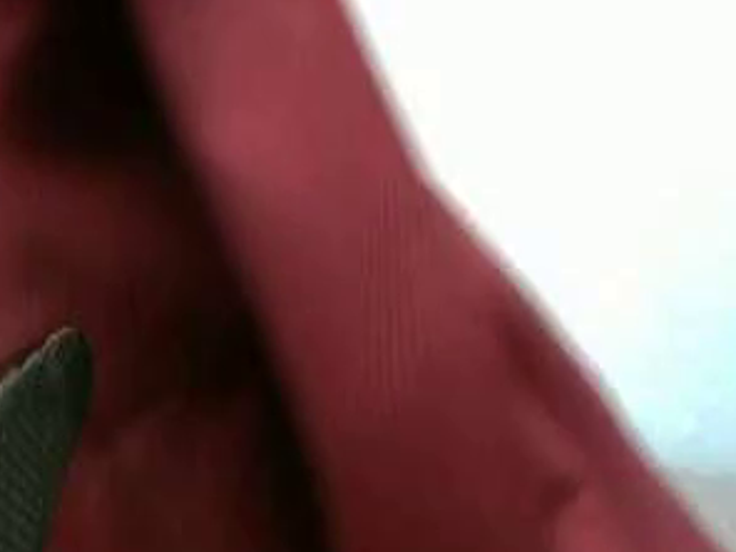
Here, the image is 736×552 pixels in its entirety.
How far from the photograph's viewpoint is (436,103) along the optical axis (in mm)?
554

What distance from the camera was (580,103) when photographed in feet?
1.69

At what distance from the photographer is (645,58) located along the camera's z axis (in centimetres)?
49.6

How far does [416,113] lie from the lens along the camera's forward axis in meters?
0.56

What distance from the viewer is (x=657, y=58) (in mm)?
493

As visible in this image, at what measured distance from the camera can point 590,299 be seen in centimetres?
53.7

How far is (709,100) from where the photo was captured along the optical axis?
486 millimetres

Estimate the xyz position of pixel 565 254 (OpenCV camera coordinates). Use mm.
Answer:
(131, -10, 539)

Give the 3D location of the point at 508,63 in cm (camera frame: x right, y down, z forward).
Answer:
(9.1, -10.2, 53.0)

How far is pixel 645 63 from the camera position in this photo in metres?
0.50

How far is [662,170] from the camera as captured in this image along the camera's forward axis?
504 millimetres

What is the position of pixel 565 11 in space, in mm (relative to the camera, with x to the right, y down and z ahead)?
(122, -122, 510)
